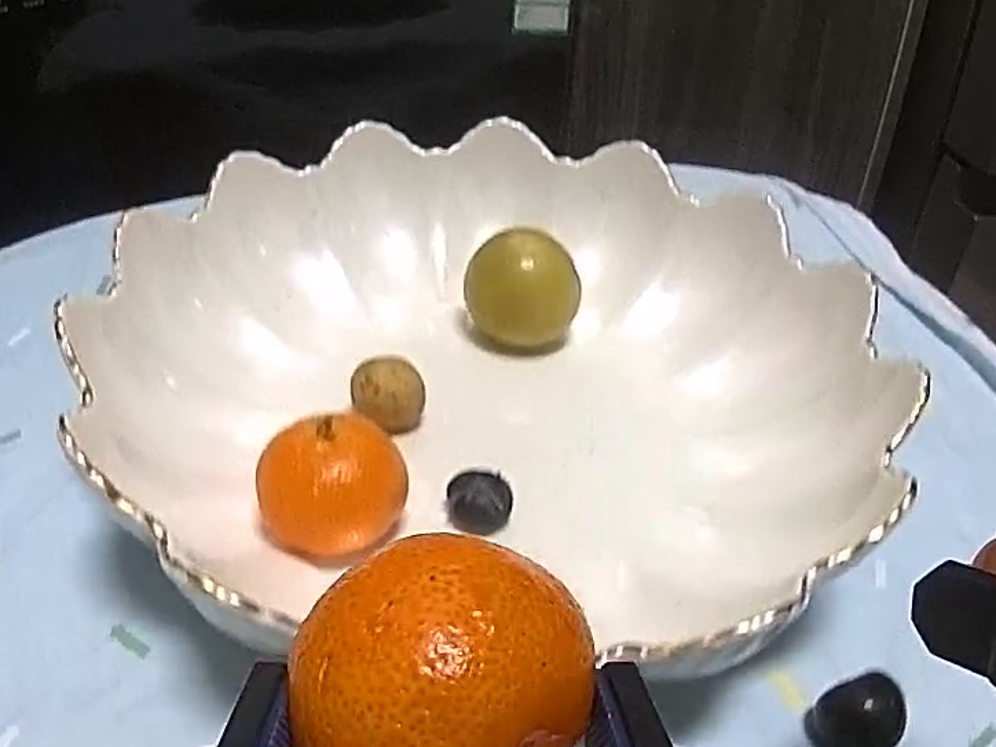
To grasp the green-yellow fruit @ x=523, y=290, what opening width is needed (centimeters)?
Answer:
Approximately 4.6 centimeters
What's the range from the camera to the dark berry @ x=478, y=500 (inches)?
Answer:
Approximately 10.4 inches
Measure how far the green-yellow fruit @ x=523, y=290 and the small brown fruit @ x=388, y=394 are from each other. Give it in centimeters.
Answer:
Approximately 7.1 centimeters
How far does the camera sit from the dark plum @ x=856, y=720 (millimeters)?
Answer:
Approximately 208 millimeters
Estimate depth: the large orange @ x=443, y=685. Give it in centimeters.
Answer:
Approximately 9.7 centimeters
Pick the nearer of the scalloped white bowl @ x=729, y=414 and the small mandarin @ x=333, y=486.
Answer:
The small mandarin
